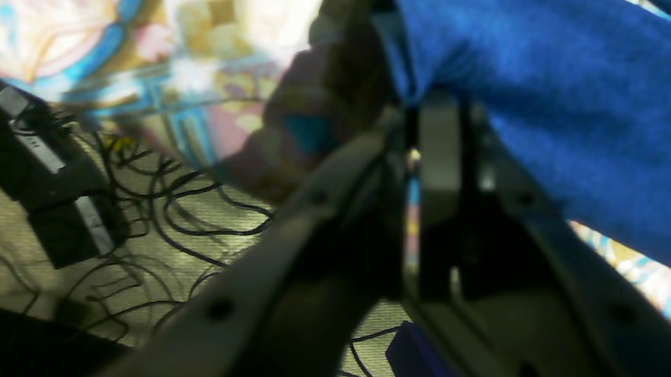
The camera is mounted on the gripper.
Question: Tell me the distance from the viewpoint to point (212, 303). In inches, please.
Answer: Approx. 2.8 inches.

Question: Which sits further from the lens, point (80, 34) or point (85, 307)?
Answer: Point (85, 307).

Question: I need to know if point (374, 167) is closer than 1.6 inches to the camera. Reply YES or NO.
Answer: NO.

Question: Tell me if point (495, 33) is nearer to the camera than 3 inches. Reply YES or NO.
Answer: NO.

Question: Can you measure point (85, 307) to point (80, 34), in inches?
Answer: Approx. 33.6 inches.

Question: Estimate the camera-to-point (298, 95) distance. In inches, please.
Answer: Approx. 6.4 inches.

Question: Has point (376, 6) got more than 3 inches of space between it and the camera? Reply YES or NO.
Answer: YES.

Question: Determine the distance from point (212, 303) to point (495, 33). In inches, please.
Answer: Approx. 4.6 inches.

